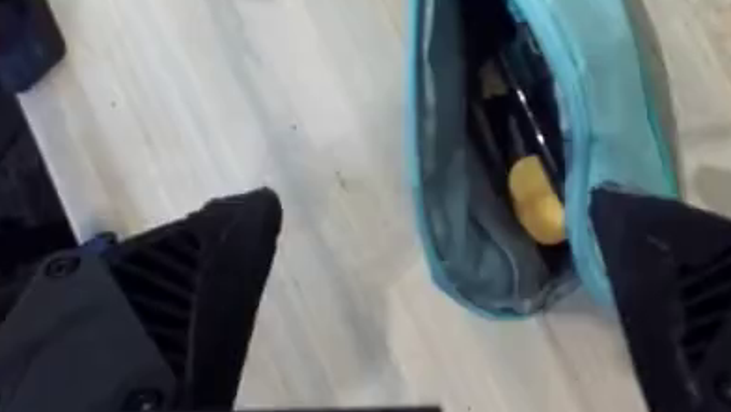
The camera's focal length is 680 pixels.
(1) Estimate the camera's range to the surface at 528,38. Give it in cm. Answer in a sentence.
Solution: It's about 29.5 cm away.
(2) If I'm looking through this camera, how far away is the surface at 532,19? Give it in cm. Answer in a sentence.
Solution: It's about 23.5 cm away.
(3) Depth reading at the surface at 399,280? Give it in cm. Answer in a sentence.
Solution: The depth is 39.4 cm.
